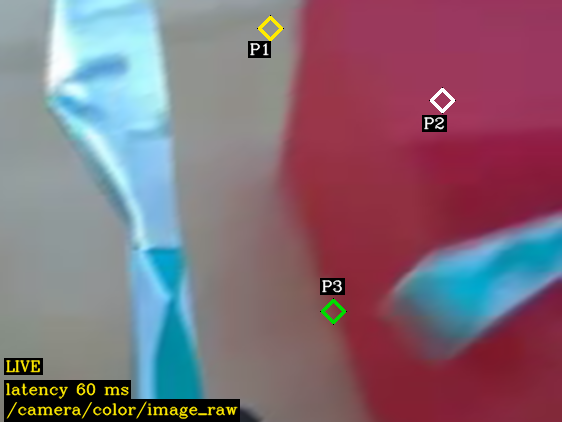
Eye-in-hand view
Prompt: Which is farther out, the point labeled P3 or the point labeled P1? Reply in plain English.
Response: The point labeled P1 is further away.

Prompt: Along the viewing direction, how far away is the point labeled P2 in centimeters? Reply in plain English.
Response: It's 30.1cm away.

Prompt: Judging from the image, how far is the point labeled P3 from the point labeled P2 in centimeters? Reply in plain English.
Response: 8.8cm

